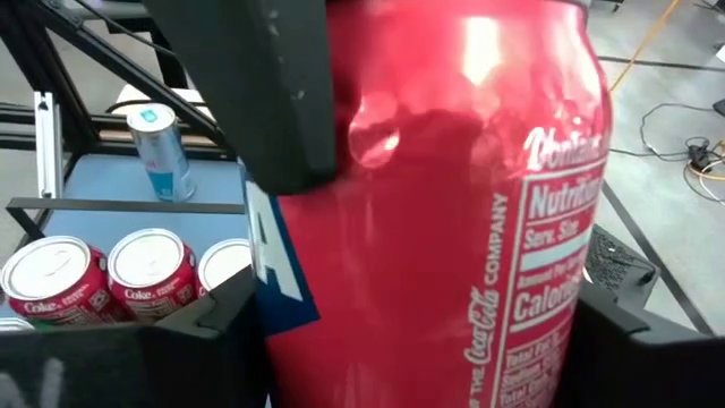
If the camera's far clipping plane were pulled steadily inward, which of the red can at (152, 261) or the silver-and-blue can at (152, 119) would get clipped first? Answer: the silver-and-blue can
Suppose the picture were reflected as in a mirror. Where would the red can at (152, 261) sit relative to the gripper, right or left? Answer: right
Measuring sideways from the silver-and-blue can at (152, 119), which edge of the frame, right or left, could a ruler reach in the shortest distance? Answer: left
